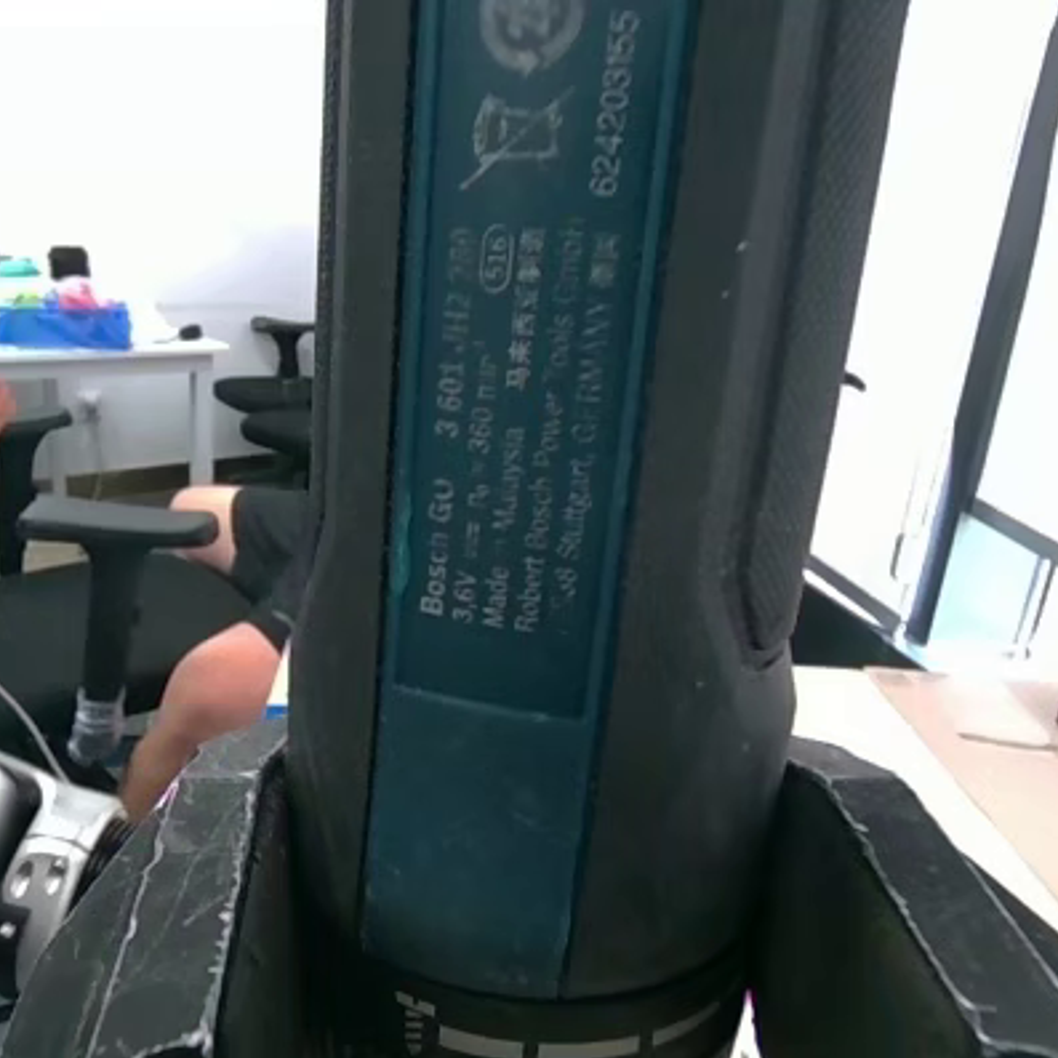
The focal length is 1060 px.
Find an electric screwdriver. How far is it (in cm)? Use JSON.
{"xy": [568, 465], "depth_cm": 6.2}
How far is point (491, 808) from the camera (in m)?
0.069
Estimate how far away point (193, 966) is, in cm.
6.1
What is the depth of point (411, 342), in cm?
6.2
